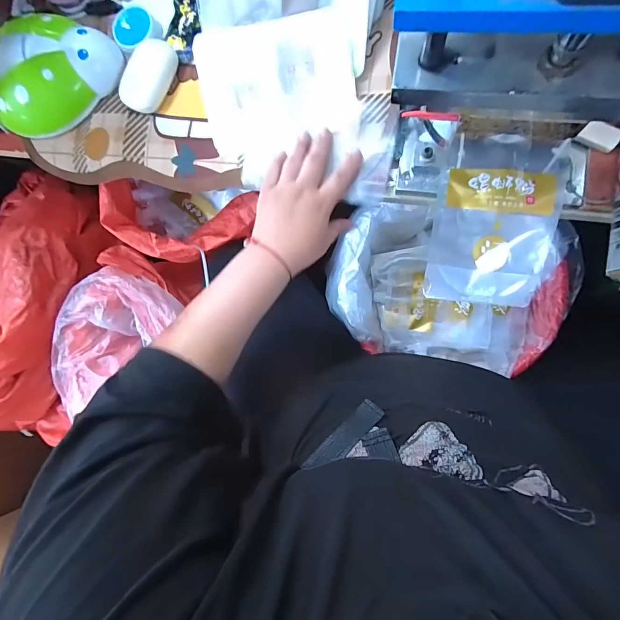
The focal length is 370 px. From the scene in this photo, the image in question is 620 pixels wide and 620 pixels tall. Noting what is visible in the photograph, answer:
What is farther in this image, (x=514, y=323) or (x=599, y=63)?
(x=514, y=323)

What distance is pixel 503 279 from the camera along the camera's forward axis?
372 mm

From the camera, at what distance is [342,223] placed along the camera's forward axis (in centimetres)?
46.9

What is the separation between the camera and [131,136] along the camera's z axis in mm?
485

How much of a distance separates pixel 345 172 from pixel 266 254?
0.136 m

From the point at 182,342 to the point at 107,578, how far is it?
210 millimetres

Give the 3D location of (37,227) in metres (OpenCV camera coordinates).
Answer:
(-0.487, -0.147, 0.658)

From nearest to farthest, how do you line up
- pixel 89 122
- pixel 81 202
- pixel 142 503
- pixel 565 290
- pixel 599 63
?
1. pixel 142 503
2. pixel 599 63
3. pixel 89 122
4. pixel 565 290
5. pixel 81 202

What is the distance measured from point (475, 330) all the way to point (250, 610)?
1.786ft

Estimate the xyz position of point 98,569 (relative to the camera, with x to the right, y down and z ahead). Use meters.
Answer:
(-0.108, 0.132, 0.188)

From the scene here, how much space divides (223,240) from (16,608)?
18.54 inches

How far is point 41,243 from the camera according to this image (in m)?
0.657

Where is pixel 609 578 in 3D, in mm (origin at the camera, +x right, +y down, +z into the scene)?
(175, 157, 215)

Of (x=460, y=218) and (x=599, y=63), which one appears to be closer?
(x=599, y=63)

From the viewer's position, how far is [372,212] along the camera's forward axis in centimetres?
59.6

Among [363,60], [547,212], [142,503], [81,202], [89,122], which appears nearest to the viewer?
[142,503]

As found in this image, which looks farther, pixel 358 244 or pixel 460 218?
pixel 358 244

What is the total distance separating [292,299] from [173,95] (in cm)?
34.8

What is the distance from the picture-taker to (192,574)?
18.9 cm

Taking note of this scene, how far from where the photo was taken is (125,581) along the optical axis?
0.180 metres

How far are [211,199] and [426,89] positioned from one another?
451mm

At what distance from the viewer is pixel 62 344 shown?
0.652m

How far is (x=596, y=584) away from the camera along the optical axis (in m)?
0.209
